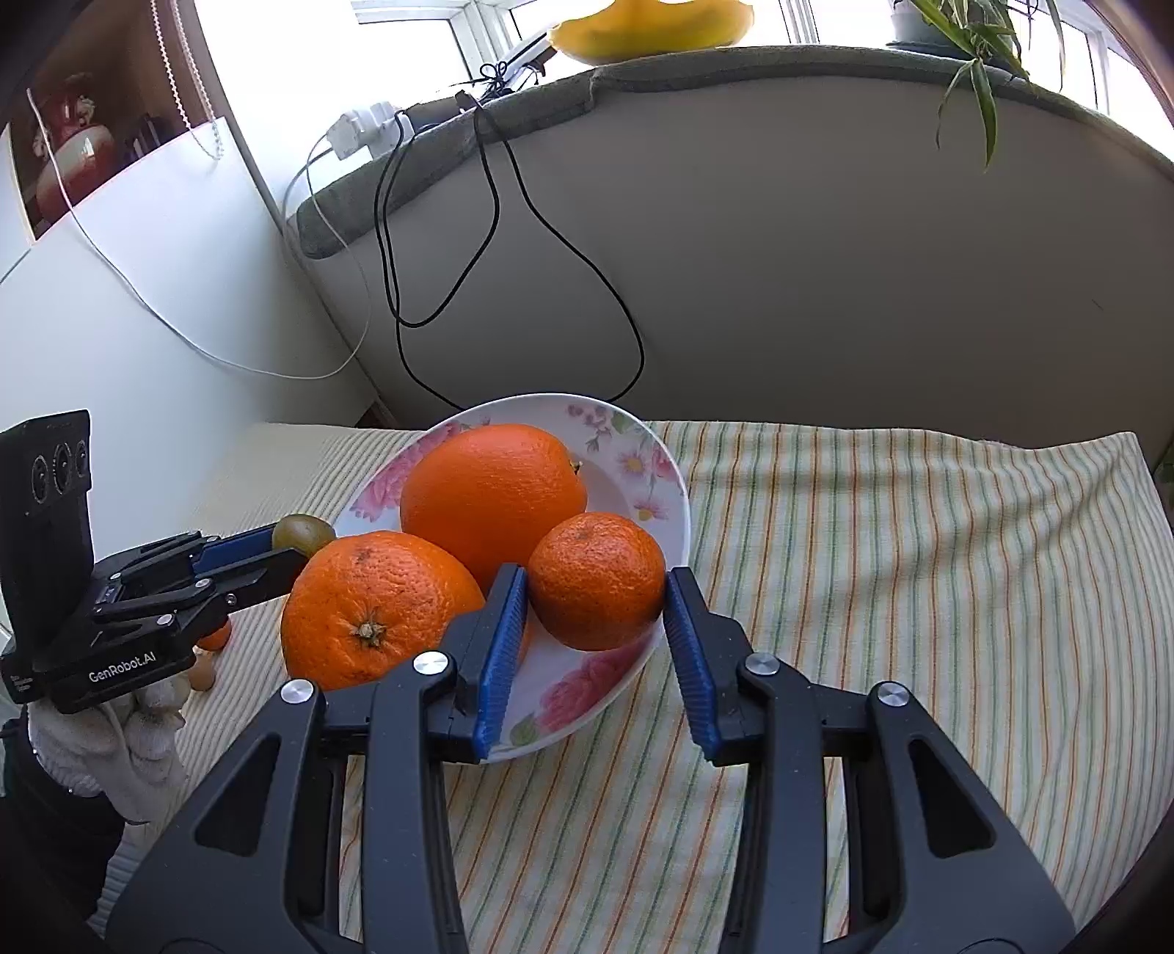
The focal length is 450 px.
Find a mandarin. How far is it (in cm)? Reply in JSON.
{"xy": [596, 580], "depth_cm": 10.5}
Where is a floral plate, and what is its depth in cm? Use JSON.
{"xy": [665, 470], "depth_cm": 17.7}
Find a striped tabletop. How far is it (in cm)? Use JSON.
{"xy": [918, 558], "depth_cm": 14.2}
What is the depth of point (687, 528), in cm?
15.3
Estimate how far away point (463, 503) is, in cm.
15.3
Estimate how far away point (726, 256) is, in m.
0.336
